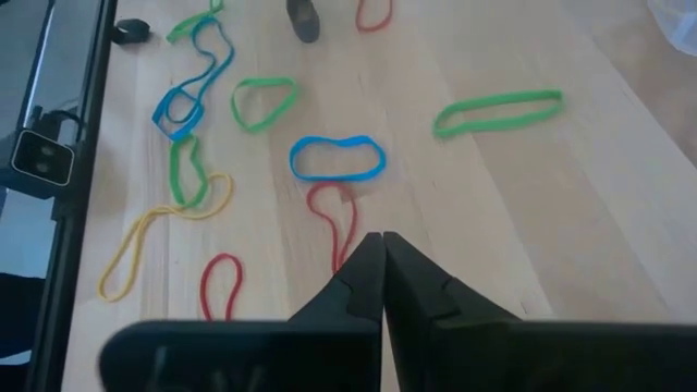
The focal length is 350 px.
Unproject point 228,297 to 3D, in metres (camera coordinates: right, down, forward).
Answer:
(-0.078, 0.067, 0.234)

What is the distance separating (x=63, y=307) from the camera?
10.75 inches

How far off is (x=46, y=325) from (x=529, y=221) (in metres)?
0.350

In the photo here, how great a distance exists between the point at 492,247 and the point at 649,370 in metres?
0.169

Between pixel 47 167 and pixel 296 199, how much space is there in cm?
23.1

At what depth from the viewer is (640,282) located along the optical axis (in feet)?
0.552

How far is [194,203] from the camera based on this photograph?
27.5 cm

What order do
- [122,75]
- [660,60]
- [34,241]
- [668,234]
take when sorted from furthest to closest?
[122,75], [34,241], [660,60], [668,234]

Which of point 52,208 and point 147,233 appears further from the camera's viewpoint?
point 52,208

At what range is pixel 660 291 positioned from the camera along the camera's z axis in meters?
0.165

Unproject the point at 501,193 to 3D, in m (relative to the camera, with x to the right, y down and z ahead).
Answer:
(0.091, -0.002, 0.206)

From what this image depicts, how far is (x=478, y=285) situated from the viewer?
7.48 inches

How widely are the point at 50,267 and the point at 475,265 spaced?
332 millimetres

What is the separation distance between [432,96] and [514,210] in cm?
9.8

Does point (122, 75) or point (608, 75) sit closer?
point (608, 75)

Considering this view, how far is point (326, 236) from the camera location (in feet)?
0.752

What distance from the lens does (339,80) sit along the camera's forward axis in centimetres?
28.0

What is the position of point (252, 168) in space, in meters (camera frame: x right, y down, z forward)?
(-0.072, -0.022, 0.271)

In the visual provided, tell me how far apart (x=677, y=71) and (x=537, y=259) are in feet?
0.459

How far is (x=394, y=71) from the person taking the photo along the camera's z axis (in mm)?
267

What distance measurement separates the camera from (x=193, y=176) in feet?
0.939

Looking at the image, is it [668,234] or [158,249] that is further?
[158,249]

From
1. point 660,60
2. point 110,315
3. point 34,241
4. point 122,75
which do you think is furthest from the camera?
point 122,75
